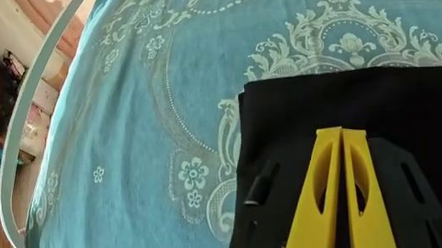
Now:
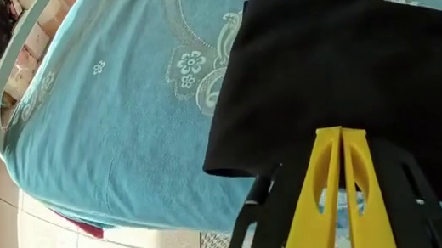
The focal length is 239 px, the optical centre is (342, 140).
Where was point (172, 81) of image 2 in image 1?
[178, 198]
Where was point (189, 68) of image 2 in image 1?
[192, 181]
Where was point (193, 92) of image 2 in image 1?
[203, 213]
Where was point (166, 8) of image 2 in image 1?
[154, 96]
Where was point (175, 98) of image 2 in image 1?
[185, 222]
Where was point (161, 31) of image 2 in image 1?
[153, 129]
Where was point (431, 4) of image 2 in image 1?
out of view
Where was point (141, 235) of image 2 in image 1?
out of view
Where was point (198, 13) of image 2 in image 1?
[190, 102]
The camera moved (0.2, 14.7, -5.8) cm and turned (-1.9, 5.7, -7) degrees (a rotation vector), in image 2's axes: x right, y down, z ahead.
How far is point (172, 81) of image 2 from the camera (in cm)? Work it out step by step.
Match in image 1: (178, 198)
Lens distortion: too large to triangulate
Depth by eye ≈ 33.9 cm
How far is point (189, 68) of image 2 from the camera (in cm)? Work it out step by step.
Match in image 1: (192, 181)
Lens distortion: too large to triangulate
Depth by eye ≈ 35.2 cm
